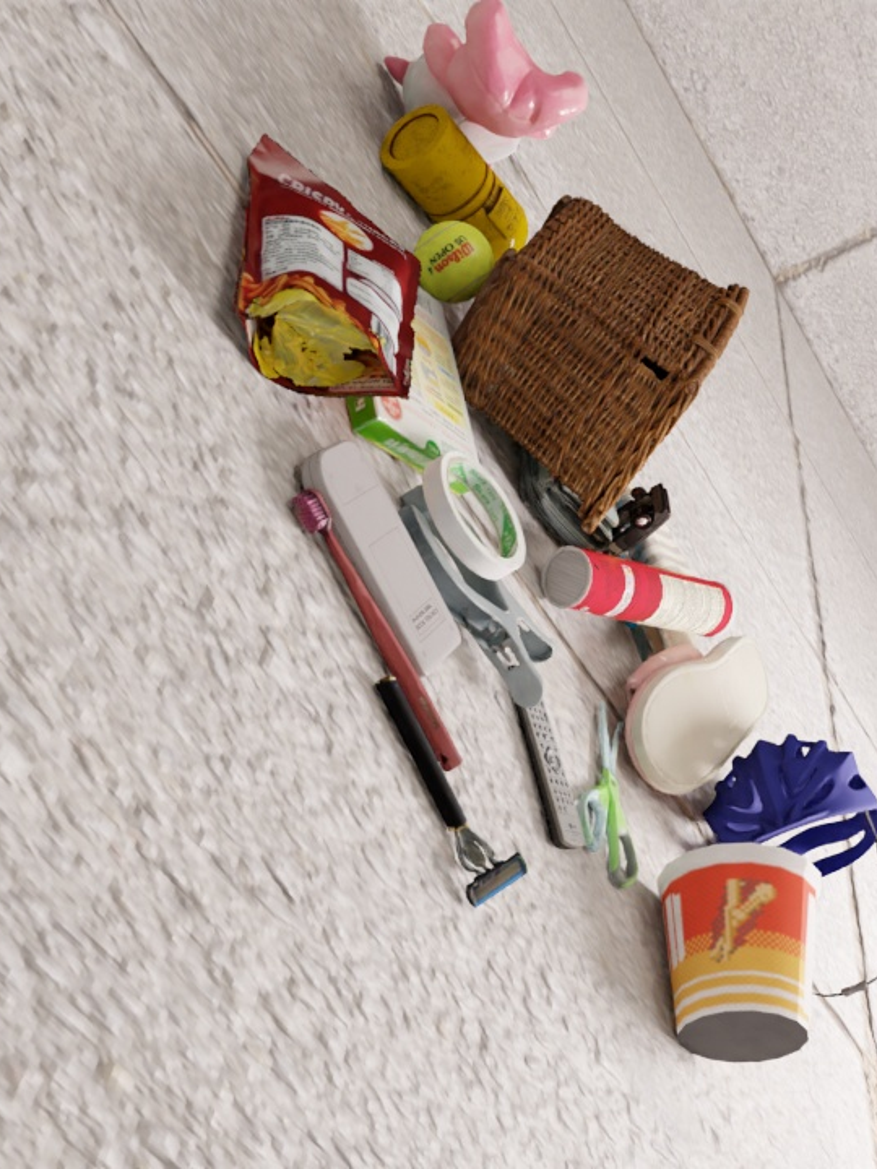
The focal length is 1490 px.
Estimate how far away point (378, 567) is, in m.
0.92
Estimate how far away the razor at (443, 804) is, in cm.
88.0
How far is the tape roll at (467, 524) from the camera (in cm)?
101.9
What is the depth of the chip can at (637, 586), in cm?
125.7
